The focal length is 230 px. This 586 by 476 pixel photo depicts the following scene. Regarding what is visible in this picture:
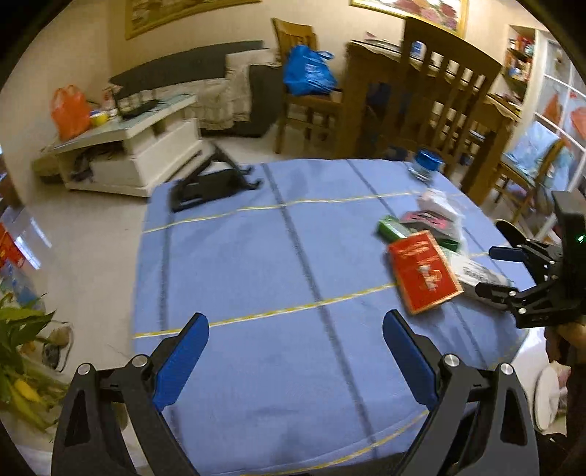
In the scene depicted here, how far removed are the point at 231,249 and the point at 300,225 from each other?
0.310 ft

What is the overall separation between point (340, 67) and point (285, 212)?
5.666 ft

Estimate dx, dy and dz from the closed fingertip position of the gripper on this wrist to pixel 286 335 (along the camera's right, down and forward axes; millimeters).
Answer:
(-7, 43, 69)

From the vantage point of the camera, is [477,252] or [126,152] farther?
[126,152]

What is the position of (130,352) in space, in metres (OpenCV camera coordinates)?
(-0.536, 0.325, 0.537)

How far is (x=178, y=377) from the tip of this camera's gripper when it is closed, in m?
0.08

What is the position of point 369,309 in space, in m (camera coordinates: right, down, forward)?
(0.079, 0.059, 0.221)

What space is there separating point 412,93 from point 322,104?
0.52m

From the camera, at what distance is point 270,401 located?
0.16m

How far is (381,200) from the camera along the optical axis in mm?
344

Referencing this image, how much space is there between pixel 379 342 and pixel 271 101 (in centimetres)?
165.1

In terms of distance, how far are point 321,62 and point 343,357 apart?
1488 mm

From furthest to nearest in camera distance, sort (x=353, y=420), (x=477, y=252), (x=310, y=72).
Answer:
1. (x=310, y=72)
2. (x=477, y=252)
3. (x=353, y=420)

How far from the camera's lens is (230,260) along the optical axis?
9.81 inches

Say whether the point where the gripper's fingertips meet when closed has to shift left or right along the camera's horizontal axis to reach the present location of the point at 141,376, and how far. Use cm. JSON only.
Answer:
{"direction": "left", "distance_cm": 5.4}

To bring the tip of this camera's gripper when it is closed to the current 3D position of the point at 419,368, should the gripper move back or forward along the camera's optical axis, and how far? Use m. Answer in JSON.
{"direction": "back", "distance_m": 0.062}

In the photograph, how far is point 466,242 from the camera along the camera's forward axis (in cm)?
30.4

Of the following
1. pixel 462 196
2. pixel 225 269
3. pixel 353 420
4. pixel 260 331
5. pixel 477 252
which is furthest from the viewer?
pixel 462 196

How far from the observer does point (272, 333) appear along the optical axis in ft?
0.66

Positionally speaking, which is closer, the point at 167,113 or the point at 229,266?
the point at 229,266

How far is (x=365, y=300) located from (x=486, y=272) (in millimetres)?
188

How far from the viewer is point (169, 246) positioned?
0.26 meters

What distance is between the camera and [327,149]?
57.28 inches

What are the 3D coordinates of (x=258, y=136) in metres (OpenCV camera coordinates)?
(-0.269, -0.870, 1.497)

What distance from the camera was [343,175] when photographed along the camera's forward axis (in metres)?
0.38

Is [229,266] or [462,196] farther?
[462,196]

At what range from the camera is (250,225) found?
28.6cm
